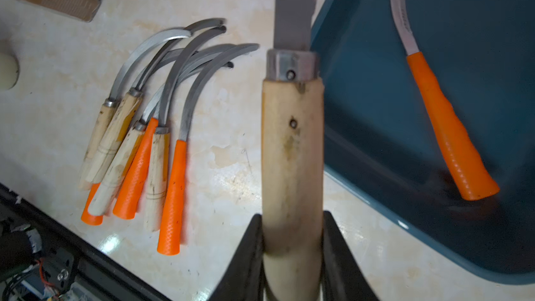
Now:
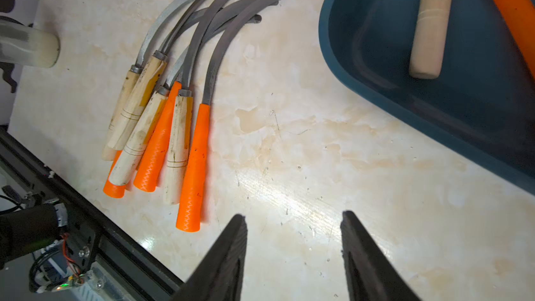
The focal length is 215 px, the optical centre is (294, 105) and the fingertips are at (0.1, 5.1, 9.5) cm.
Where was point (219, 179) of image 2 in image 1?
[197, 207]
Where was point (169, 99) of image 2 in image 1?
[146, 133]
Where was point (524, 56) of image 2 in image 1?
[433, 125]
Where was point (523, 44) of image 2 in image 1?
[433, 118]
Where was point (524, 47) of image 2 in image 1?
[434, 121]
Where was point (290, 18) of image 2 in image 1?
[258, 69]
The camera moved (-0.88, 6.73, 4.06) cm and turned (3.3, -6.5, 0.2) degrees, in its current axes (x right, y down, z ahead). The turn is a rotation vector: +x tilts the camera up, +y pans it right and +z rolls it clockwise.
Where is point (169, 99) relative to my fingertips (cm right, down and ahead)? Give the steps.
Same point in image 1: (146, 133)
Lens distortion: small
Without the rotation = (146, 133) rotated by (-3.3, 6.5, -0.2) degrees = (178, 144)
Parallax in y = 144 - 99 = 45 px
Pixels from centre = 144 - 105 = 39 px
Depth = (focal length * move down - pixels from centre * move ahead) / parallax = (215 * 6.73 - 39 * 4.06) / 45 = (1446.95 - 158.34) / 45 = 1288.61 / 45 = 28.6 cm
Right of the camera = (x - centre x) * depth / focal length = (169 - 294) * 28.6 / 215 = -16.6 cm
Down from the camera = (y - centre y) * depth / focal length = (99 - 105) * 28.6 / 215 = -0.8 cm
Offset = (right, down, depth) - fingertips = (-16.6, -0.8, 28.6) - (0.1, 5.1, 9.5) = (-16.7, -5.9, 19.1) cm
Between the fingers? no
